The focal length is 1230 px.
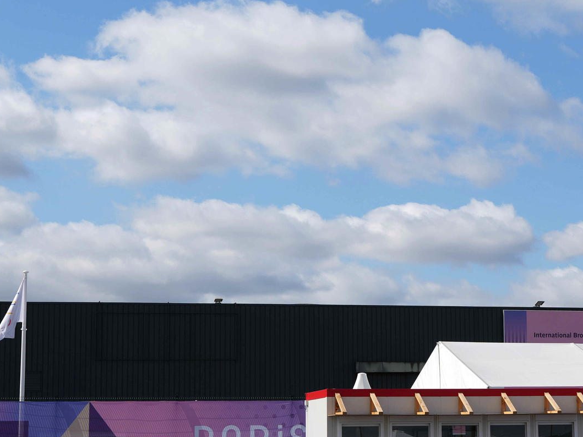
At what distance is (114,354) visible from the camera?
139ft

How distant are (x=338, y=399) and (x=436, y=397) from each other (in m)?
2.00

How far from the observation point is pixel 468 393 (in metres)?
23.3

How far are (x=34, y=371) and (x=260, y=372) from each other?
747 centimetres

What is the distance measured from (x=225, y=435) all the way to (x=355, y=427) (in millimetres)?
3187

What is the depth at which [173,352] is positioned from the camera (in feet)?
140

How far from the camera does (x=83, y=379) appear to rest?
4197 centimetres

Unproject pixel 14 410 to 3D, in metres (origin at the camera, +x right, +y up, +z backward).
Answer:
(-5.32, -3.73, -24.33)

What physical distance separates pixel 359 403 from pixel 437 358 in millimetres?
10789

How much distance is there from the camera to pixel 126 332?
139 ft

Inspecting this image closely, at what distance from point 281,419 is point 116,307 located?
18.2 metres

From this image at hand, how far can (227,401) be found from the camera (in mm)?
26228

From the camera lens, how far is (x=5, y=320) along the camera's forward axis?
32980mm

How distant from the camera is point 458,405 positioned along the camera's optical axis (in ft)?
75.9

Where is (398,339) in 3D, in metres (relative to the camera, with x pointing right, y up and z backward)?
(3.79, -4.29, -43.40)

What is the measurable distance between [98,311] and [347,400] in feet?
68.6

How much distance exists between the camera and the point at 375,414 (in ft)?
74.6

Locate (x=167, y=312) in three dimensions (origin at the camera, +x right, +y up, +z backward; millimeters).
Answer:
(-4222, -3253, -42735)
